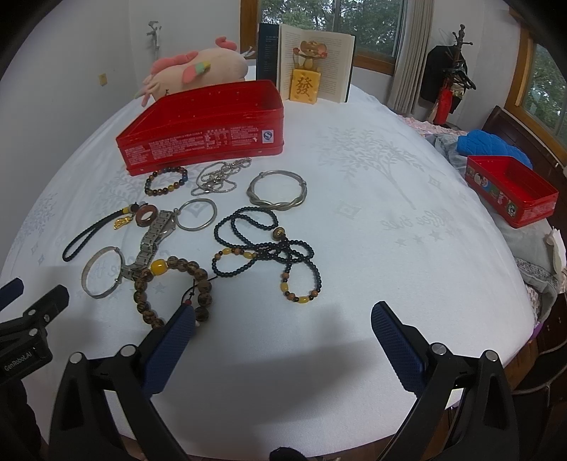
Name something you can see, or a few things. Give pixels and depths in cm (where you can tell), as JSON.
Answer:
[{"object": "smaller red tin", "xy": [510, 192]}, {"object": "tablecloth", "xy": [408, 231], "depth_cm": 20.8}, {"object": "open book", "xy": [337, 66], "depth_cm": 39.8}, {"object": "silver chain", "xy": [218, 177]}, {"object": "black bead necklace", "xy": [266, 248]}, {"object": "thin silver bangle", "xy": [103, 272]}]

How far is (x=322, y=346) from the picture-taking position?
5.50 inches

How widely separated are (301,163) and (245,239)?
5.62 inches

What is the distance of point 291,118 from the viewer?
381mm

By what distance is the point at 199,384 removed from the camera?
0.392ft

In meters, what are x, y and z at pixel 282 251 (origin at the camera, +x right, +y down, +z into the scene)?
(0.000, 0.008, 0.188)

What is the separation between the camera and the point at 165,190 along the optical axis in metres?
0.235

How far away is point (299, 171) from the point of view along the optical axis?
0.264 m

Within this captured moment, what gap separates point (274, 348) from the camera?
139 millimetres

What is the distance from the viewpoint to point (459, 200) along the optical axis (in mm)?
255

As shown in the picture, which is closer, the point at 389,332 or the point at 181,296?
the point at 389,332

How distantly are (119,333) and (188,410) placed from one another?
89 mm

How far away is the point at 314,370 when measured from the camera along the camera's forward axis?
0.129m

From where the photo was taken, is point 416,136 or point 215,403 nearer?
point 215,403

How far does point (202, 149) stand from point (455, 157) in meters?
0.788

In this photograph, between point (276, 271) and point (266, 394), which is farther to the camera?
point (276, 271)

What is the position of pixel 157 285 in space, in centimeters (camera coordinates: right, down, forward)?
(-11.1, 3.9, 16.6)

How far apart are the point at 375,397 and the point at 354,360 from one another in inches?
1.35
